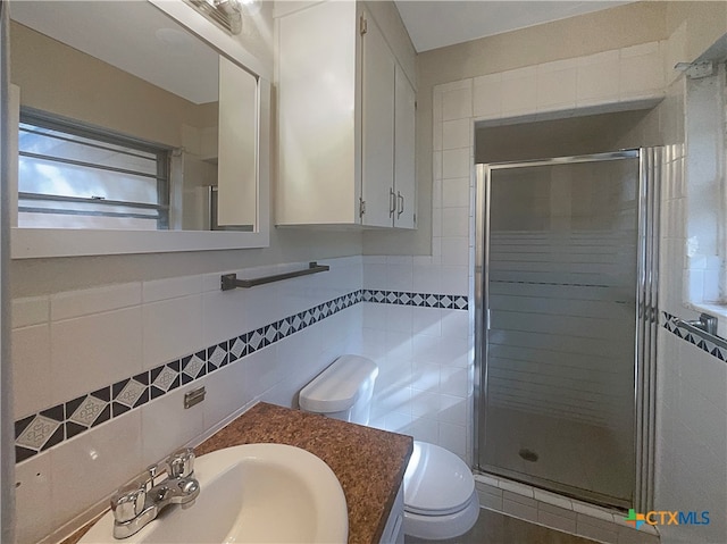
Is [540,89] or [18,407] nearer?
[18,407]

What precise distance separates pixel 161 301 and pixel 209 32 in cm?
73

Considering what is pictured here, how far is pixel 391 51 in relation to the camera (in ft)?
4.28

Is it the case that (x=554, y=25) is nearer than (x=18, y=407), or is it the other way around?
(x=18, y=407)

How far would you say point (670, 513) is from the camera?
1332 millimetres

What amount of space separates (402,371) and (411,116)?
144 centimetres

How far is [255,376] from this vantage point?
1.07 meters

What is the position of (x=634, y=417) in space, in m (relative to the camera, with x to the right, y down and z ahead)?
(1.38, 0.74, 1.59)

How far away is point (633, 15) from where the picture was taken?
1417 millimetres

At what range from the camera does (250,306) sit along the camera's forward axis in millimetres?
1042

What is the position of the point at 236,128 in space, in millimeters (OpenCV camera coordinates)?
(-395, -447, 974)

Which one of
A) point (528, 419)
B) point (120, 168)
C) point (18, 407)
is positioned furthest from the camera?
point (528, 419)

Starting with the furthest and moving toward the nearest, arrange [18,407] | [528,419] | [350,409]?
1. [528,419]
2. [350,409]
3. [18,407]

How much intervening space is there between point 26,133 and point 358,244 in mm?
1458

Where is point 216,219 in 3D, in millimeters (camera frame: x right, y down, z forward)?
(-434, -154, 919)

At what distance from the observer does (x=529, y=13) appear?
4.89ft

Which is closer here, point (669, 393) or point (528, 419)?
point (669, 393)

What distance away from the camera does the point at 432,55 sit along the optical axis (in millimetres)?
1760

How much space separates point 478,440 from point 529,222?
1300mm

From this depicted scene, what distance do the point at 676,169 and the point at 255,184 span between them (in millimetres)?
1679

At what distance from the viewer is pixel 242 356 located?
39.9 inches

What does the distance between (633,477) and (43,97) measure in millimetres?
2588

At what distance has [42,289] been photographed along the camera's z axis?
56cm
